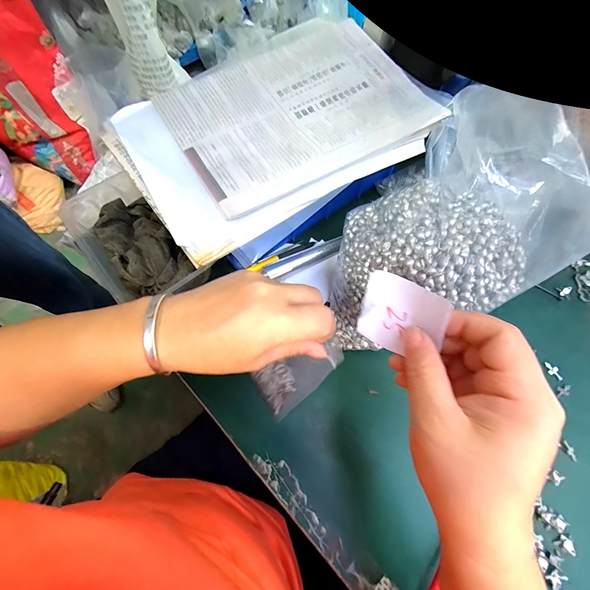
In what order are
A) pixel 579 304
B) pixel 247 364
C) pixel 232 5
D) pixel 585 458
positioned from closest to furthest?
pixel 247 364
pixel 585 458
pixel 579 304
pixel 232 5

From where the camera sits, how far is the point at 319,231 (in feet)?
1.286

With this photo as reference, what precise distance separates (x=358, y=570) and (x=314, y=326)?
232 millimetres

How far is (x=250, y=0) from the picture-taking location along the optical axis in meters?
1.357

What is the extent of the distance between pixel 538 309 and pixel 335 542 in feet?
1.098

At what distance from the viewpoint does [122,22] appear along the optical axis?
1007 millimetres

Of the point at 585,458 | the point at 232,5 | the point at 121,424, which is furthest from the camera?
the point at 232,5

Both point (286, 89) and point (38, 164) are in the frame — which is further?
point (38, 164)

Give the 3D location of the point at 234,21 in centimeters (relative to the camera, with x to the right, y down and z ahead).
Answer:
(-28.1, -127.0, 140.0)

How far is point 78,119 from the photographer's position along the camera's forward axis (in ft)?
3.927

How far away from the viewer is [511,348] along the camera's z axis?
148mm

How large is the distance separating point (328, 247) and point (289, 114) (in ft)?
0.497

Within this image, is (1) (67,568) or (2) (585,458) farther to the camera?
(2) (585,458)

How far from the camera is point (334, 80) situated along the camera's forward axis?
13.65 inches

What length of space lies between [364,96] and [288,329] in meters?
0.303

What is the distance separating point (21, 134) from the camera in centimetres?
112.7

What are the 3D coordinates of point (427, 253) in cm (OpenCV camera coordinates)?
(10.5, -3.3, 23.9)

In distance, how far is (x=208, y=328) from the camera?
188mm

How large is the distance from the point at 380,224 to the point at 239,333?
0.178 meters

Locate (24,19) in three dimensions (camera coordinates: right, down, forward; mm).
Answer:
(-789, -805, 880)

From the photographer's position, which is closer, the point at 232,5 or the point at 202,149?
the point at 202,149

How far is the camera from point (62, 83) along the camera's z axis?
107.0cm

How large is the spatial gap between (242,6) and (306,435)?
1.805 meters
